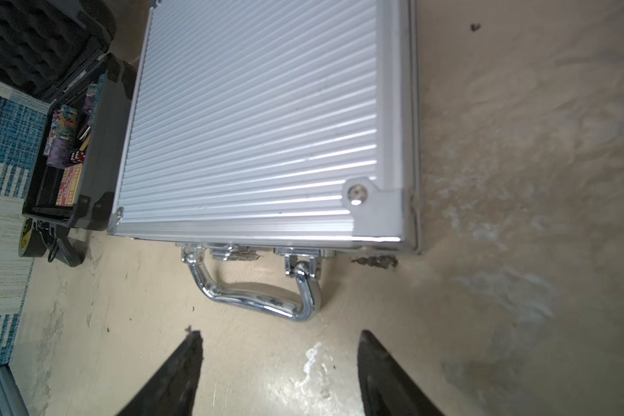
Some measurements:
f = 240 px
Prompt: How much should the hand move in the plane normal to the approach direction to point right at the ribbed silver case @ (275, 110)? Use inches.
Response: 0.1 in left and 3.0 in up

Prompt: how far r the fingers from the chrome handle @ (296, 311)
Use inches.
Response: about 2.3 in

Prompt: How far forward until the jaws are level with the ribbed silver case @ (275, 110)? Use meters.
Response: about 0.061 m

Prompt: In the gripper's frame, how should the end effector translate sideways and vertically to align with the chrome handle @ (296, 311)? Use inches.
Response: 0.4 in right and 1.3 in down

